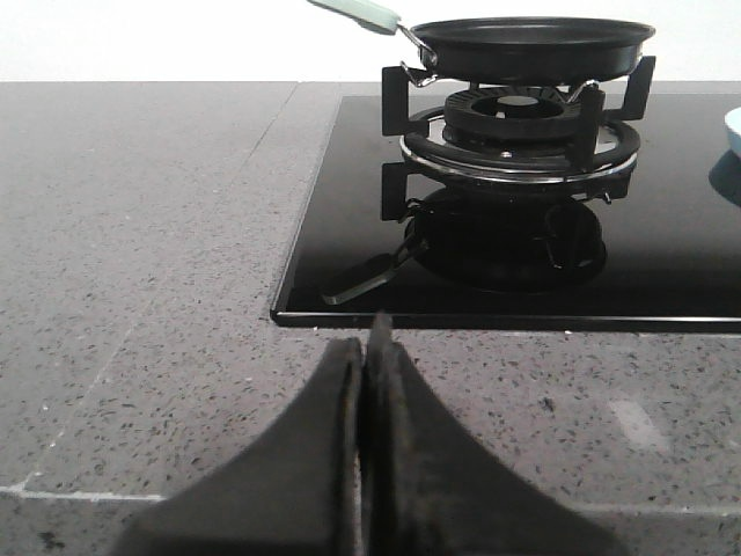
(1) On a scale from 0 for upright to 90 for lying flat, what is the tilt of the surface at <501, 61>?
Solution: 17 degrees
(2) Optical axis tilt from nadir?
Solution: 59 degrees
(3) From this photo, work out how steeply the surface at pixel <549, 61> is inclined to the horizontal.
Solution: 77 degrees
